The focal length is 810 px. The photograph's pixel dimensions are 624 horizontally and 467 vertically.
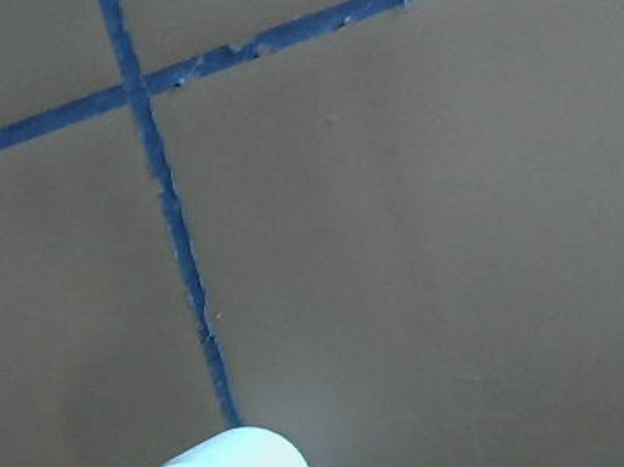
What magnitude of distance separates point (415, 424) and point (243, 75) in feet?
0.561

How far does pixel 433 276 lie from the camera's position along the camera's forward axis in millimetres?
347

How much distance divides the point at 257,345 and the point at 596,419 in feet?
0.488

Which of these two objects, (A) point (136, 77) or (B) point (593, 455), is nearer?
(B) point (593, 455)

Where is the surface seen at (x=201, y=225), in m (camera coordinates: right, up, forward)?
(-0.050, 0.004, 0.364)

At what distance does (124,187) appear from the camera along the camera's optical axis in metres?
0.369

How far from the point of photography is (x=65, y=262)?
37.6 centimetres

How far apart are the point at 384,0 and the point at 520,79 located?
66 millimetres

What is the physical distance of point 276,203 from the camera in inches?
14.07

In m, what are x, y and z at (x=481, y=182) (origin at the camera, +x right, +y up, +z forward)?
(0.072, 0.022, 0.341)

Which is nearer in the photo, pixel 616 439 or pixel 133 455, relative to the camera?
pixel 616 439

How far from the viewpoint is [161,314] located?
1.212 ft

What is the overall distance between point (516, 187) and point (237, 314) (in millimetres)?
134

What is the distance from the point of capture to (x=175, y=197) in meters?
0.365

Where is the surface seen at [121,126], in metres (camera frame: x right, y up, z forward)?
(-0.087, 0.049, 0.367)

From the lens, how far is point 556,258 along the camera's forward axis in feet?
1.109

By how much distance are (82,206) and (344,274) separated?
0.126 m

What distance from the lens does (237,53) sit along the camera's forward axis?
356 mm

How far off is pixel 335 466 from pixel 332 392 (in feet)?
0.108

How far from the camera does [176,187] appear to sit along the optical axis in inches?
14.36

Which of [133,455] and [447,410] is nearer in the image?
[447,410]
